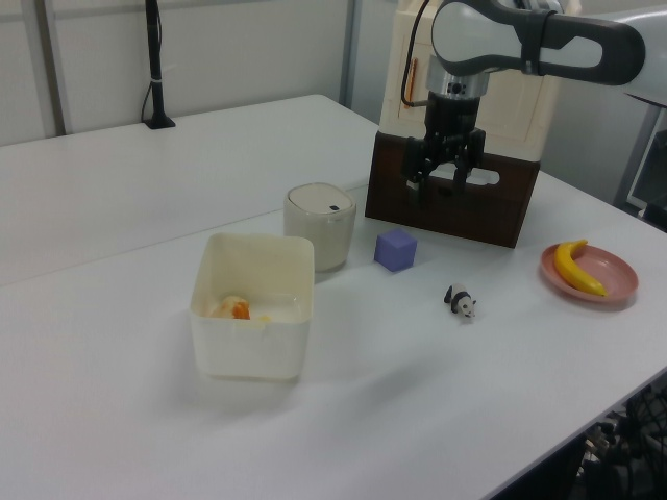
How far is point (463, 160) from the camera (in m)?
0.97
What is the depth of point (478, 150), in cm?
98.5
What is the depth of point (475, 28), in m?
0.71
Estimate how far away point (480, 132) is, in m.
0.97
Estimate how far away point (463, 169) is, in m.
1.00
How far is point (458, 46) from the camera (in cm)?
73.1
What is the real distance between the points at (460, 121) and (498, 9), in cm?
21.8
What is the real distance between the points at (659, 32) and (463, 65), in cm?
21.0
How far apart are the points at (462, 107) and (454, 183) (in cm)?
15.8
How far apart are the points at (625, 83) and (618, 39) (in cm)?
4.5
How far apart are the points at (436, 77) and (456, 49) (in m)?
0.15
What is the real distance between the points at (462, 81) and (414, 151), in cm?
11.6
